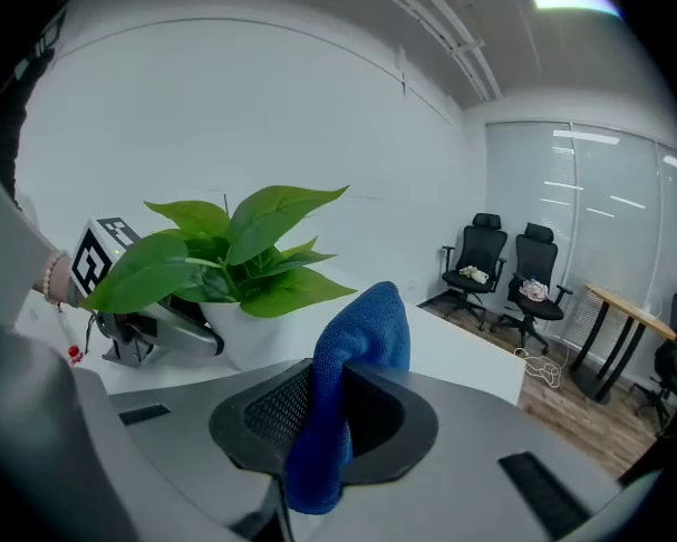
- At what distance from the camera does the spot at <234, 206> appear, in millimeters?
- 639 mm
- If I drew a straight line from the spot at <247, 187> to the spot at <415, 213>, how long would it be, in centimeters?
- 121.9 cm
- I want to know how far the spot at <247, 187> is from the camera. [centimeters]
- 64.7 cm
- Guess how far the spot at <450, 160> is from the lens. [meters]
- 1.402 m
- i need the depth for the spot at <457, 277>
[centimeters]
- 154.5 cm
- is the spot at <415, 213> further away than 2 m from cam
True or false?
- False
